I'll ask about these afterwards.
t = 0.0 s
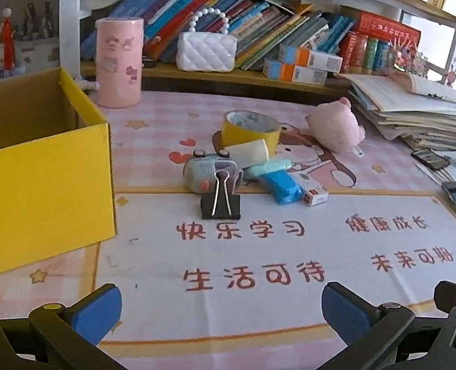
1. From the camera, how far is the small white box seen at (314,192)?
39.1 cm
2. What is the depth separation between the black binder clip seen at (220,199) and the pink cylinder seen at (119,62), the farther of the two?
17.4 cm
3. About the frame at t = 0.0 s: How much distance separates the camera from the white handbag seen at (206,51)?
65.8 cm
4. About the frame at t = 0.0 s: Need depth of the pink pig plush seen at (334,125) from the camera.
49.8 cm
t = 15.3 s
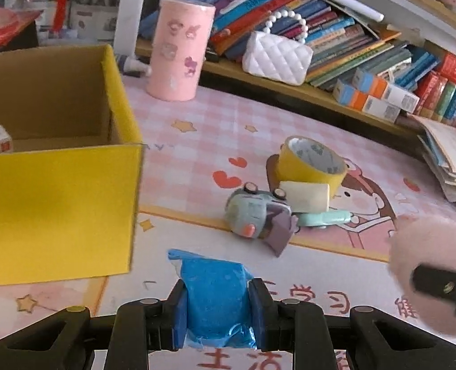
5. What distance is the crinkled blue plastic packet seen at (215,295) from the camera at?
12.0 cm
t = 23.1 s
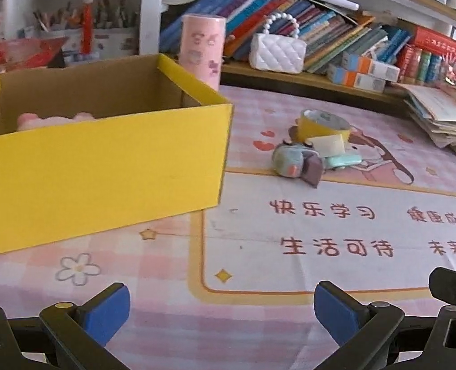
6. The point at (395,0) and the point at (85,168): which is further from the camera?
the point at (395,0)
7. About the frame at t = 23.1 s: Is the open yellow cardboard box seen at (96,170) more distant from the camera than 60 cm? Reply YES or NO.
NO
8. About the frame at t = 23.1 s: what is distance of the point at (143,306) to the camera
24.1 cm
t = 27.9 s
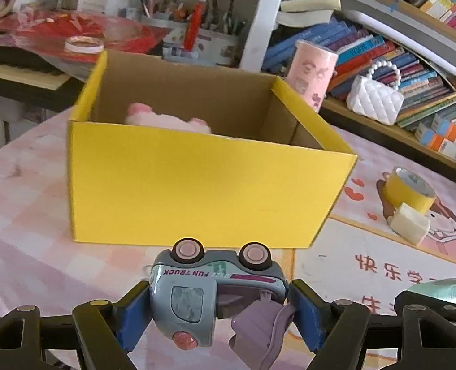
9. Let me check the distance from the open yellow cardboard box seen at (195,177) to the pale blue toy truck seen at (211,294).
14.3 cm
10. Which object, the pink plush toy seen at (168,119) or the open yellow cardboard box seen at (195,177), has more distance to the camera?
the pink plush toy
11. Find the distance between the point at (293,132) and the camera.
38.3 cm
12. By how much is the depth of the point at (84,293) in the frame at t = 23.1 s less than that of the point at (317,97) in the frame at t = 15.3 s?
38.3 cm
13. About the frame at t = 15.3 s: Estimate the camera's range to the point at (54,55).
29.5 cm
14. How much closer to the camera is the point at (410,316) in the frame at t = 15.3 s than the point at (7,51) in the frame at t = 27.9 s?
24.4 cm
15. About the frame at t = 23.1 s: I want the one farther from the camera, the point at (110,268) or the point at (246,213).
the point at (246,213)
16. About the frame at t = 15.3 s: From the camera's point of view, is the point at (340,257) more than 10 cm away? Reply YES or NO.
YES
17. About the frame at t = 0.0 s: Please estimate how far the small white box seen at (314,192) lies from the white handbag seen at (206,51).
41.9 cm
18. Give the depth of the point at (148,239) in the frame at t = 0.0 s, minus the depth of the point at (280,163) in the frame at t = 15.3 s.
-10.4 cm
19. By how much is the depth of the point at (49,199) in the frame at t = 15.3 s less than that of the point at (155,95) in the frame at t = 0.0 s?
46.9 cm
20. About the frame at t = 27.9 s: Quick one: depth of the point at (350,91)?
70.6 cm
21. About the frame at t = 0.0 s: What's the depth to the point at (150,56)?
69.3 cm
